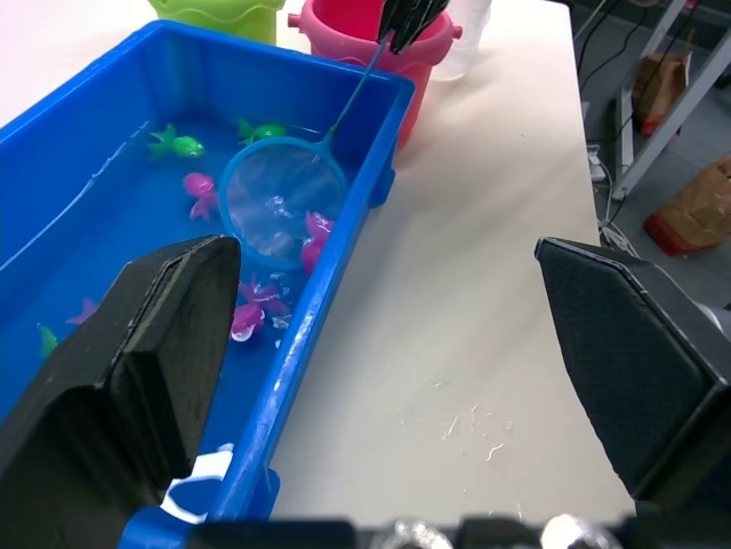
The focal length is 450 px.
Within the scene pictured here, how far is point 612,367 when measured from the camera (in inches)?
2.84

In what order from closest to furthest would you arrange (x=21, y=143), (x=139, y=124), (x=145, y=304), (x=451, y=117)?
(x=145, y=304)
(x=21, y=143)
(x=139, y=124)
(x=451, y=117)

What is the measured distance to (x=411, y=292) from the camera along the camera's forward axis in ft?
1.01

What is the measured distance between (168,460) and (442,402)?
213 millimetres

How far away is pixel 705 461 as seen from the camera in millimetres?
58

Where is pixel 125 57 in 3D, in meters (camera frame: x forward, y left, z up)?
(0.293, 0.159, 0.144)

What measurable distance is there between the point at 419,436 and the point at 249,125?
263 mm

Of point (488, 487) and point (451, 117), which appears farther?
point (451, 117)

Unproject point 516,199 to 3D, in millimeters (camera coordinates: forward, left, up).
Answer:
(384, -130, 65)

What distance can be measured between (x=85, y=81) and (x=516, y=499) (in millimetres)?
343

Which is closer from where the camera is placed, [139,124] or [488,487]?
[488,487]

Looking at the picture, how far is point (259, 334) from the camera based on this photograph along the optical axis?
10.26 inches

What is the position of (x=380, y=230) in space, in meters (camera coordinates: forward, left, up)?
(0.337, -0.012, 0.033)

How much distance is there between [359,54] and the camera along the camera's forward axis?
31.4 centimetres

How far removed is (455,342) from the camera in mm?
287

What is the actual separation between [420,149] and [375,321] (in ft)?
0.64

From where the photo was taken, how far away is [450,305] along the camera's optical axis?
0.30 metres

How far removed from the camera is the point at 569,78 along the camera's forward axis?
0.53 metres

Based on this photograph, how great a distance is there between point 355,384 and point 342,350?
0.02 metres

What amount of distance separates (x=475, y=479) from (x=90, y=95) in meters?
0.32

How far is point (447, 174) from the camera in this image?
1.289 feet

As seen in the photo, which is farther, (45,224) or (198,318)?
(45,224)

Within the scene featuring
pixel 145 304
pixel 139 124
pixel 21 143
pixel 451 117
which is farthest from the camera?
pixel 451 117
